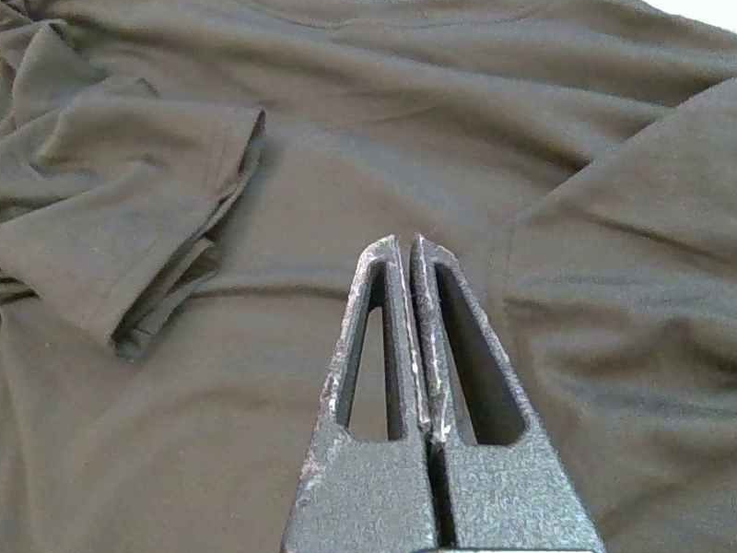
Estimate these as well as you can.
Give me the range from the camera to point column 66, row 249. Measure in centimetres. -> 25.8 cm
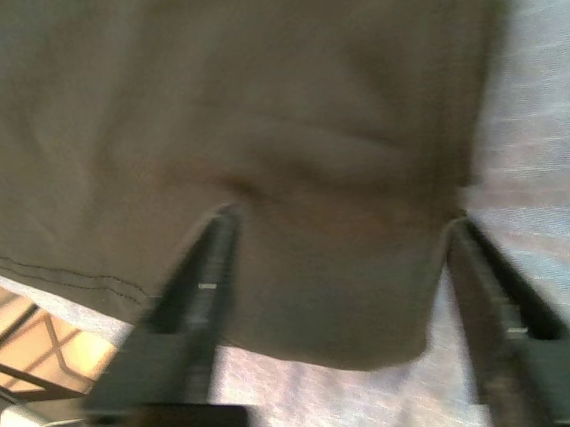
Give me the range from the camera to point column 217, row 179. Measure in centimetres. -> 12.8 cm
